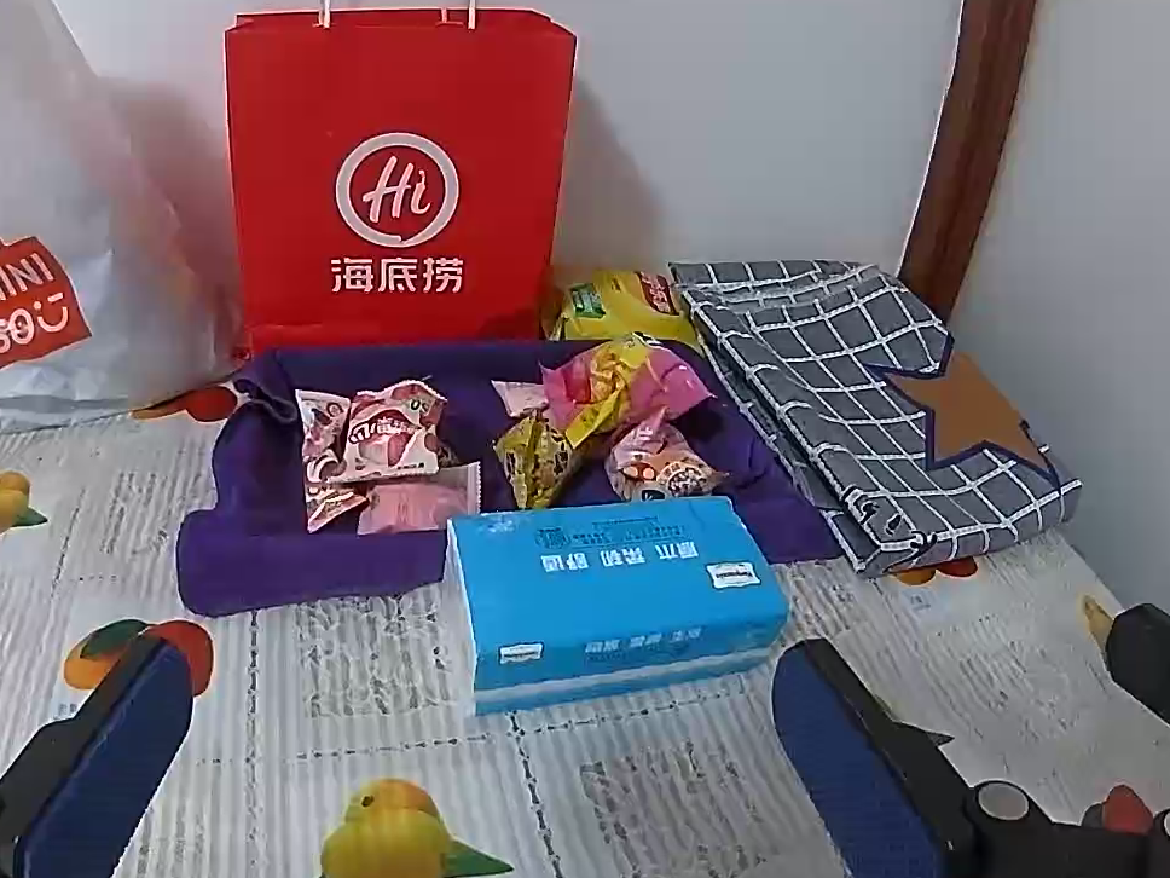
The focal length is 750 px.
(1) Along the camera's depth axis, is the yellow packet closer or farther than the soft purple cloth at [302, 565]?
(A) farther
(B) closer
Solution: A
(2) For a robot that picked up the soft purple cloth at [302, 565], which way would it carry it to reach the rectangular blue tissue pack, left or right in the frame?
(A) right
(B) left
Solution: A
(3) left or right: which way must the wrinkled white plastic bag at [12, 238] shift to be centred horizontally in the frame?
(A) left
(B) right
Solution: B
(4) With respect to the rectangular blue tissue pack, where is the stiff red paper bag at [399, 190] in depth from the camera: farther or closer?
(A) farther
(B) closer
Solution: A
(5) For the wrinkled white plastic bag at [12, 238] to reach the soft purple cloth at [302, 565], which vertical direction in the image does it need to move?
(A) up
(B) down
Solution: B
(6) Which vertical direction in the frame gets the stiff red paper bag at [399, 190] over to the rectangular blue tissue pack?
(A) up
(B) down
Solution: B
